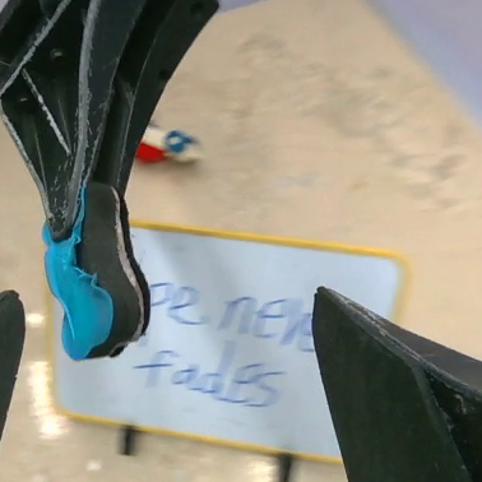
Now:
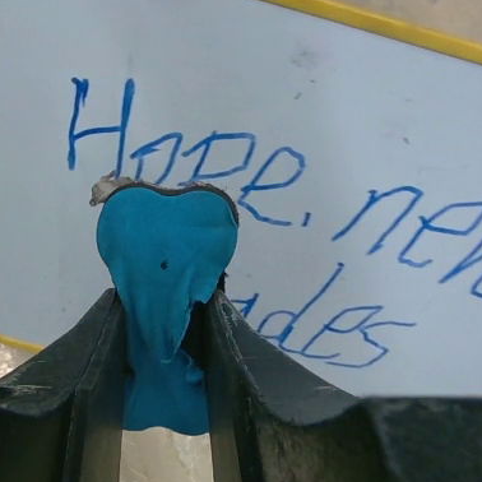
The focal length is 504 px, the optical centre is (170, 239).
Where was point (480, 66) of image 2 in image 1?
[251, 243]
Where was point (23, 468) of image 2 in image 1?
on the gripper
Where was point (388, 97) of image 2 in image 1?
[220, 259]
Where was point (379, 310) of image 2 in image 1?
[260, 366]
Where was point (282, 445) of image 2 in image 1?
on the gripper
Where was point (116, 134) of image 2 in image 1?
hidden
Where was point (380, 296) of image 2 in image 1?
[257, 357]
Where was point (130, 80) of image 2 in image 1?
hidden
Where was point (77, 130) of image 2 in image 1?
hidden
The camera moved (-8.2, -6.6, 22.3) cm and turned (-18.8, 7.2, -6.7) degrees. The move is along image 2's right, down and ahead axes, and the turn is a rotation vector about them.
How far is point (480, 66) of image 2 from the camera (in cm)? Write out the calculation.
Match in image 1: (251, 243)
Lens distortion: small
Without the rotation = (251, 243) rotated by (18.8, -7.2, 6.7) degrees = (198, 79)
Disparity in x = 198 − 480 = -282 px
Pixels from centre = 198 − 170 = 28 px
Depth = (focal length × move right − pixels from centre × move ahead) ÷ disparity = (504 × (-8.2) − 28 × 22.3) ÷ (-282) = (-4132.8 − 624.4) ÷ (-282) = -4757.2 ÷ (-282) = 16.9 cm
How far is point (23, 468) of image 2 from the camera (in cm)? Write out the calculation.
Match in image 1: it moves with the camera, so can't triangulate
Estimated depth ≈ 4.4 cm
